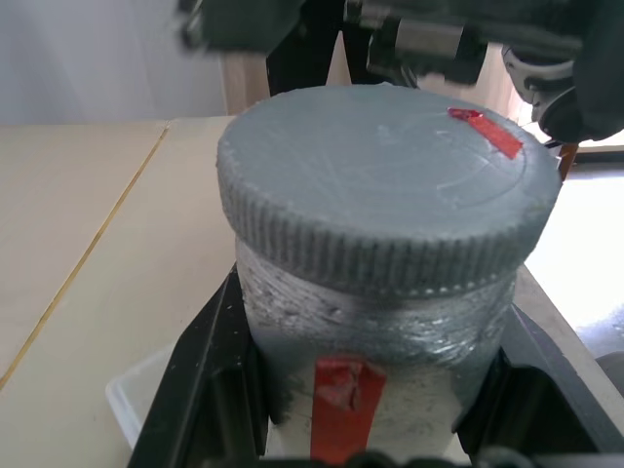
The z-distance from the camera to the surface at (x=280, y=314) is 2.2 in.
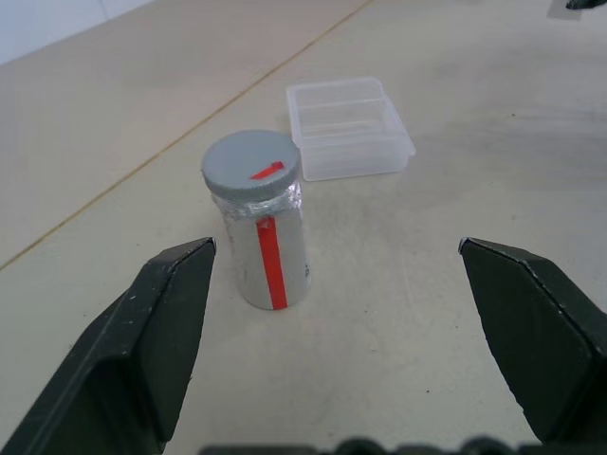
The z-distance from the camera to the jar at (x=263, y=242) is 8.1 in.
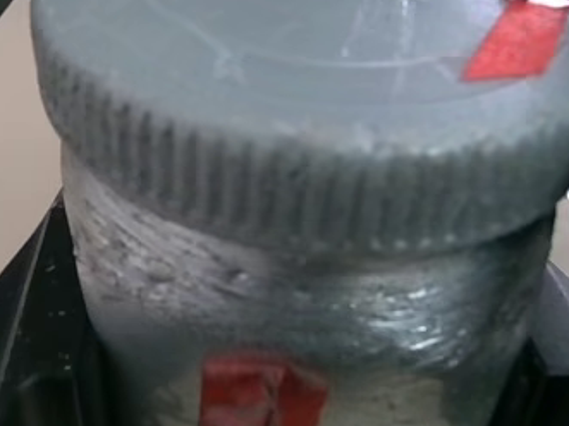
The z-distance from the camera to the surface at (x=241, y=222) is 1.9 in.
